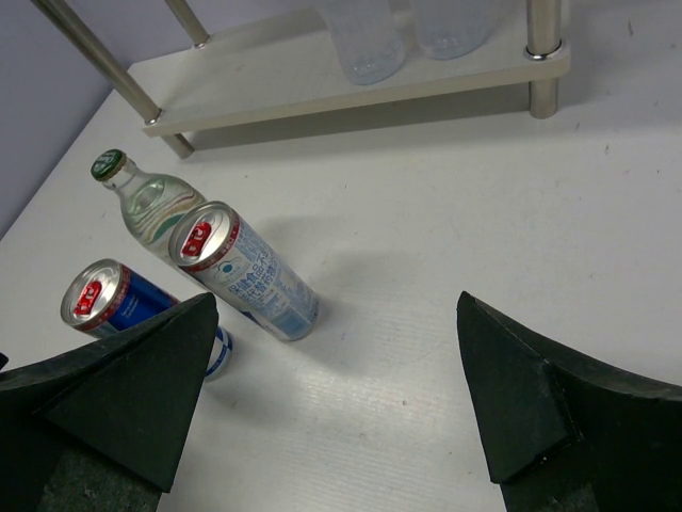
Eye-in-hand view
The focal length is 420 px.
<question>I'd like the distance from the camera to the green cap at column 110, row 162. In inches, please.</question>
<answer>11.8</answer>
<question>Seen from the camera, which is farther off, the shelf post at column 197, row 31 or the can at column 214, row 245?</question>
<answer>shelf post</answer>
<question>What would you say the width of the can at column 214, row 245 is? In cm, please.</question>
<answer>4.8</answer>
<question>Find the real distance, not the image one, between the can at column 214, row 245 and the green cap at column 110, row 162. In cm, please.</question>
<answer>11.1</answer>
